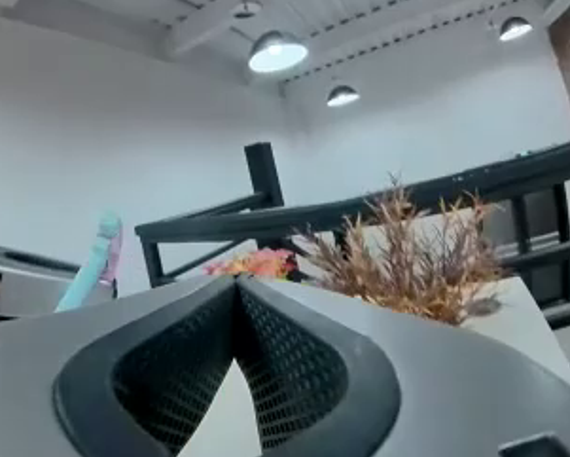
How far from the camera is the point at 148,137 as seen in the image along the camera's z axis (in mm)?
3294

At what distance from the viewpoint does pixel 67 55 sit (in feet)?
7.006

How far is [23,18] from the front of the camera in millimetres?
1592

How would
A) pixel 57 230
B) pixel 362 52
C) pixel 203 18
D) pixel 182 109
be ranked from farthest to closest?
pixel 362 52
pixel 182 109
pixel 203 18
pixel 57 230

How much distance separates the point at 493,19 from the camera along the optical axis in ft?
15.672

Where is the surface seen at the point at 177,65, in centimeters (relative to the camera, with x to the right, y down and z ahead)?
(-162.0, -239.8, 362.3)

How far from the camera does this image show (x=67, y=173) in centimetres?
240.4

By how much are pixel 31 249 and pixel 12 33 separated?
216.1cm

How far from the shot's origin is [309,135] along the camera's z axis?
722.5cm

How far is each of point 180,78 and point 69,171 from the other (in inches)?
89.24

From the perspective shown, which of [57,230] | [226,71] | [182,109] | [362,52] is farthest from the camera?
[362,52]

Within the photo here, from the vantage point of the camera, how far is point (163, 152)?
11.628 feet

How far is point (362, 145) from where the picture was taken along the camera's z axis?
6.830m

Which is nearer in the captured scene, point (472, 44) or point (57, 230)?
point (57, 230)

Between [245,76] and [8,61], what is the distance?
177.95 inches

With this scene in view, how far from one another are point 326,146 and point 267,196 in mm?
5087

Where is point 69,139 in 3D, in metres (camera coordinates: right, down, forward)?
(-2.228, -0.784, 2.365)

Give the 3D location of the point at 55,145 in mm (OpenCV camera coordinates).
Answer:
(-2282, -684, 2243)

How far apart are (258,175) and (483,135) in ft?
19.291

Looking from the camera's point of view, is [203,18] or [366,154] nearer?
[203,18]

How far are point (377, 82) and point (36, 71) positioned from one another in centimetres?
675.8

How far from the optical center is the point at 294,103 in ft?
23.307

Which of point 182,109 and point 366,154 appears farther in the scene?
point 366,154
